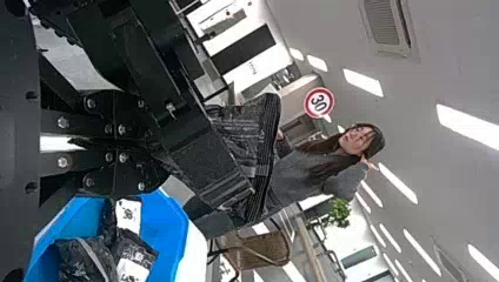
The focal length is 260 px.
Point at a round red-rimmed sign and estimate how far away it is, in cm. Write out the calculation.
Position in the image: (319, 99)
Edges: (308, 114), (331, 91)
Size in pixels = √((331 - 308)² + (114 - 91)²) = 33 px
Physical size ≈ 47.6 cm
Distance = focal length × physical size / size in pixels = 260 × 47.6 / 33 = 375.0 cm
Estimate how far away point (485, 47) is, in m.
1.907
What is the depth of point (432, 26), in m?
2.261
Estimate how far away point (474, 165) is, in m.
2.621
